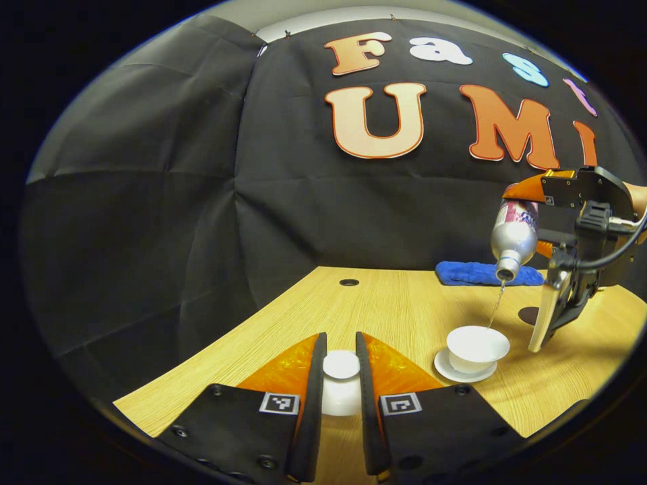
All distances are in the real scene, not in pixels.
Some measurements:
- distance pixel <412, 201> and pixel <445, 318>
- About 39.1cm
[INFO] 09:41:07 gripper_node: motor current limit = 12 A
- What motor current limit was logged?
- 12 A
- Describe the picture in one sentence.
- A gripper holds a white object in the foreground while another gripper on the right tips a bottle to pour liquid into a white bowl on a wooden table, in front of a black backdrop with colorful letters.
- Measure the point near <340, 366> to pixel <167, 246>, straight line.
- About 53.6cm
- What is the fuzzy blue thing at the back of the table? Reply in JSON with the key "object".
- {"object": "towel"}
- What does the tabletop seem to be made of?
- Light-colored wood
